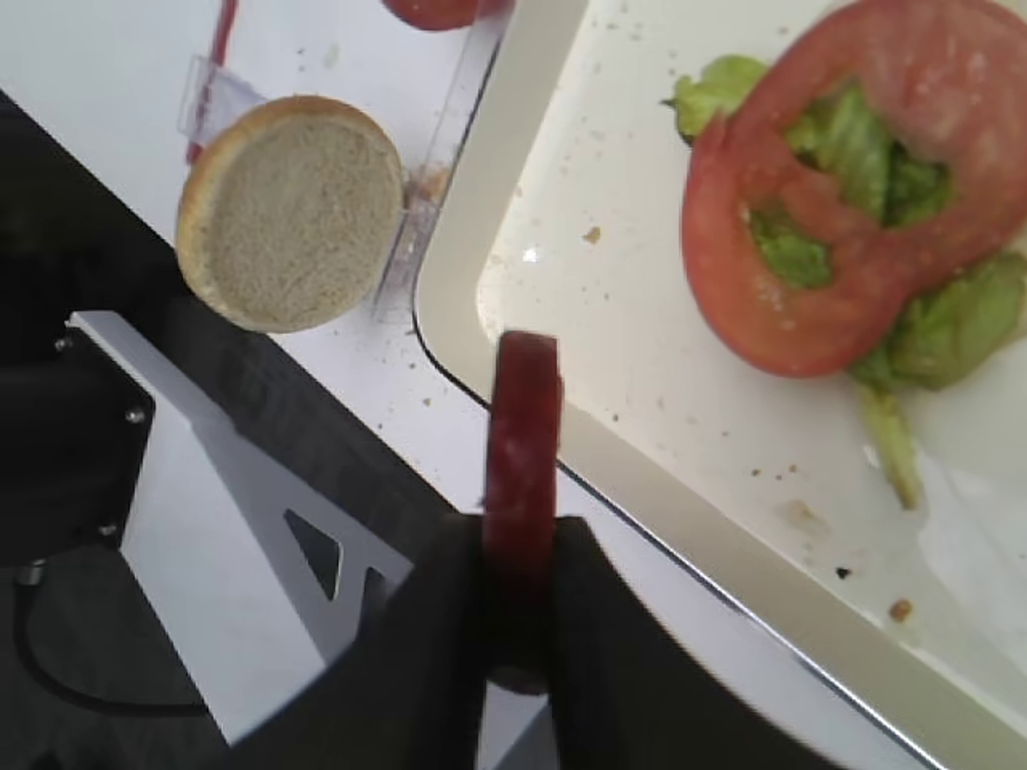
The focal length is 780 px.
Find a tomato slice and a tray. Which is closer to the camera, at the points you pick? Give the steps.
Tomato slice: at (939, 64), depth ≈ 17.2 cm
Tray: at (743, 466), depth ≈ 23.6 cm
Compare the depths: 17.2 < 23.6
Closer: tomato slice
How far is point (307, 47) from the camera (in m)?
0.337
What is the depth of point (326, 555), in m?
0.432
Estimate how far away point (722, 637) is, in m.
0.247
